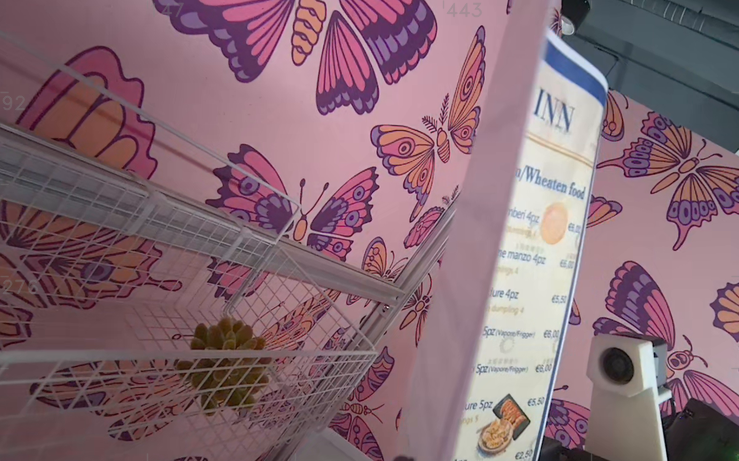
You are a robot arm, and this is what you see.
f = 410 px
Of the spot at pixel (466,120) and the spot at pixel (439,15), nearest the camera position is the spot at pixel (439,15).
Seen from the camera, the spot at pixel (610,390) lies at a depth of 243 mm.
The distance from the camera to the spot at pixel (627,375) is 236 mm.
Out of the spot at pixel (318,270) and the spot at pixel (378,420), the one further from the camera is the spot at pixel (378,420).
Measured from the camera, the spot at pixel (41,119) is 274 mm away.
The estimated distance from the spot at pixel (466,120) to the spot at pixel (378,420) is 524 mm.
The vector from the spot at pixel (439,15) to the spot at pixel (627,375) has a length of 407 mm.
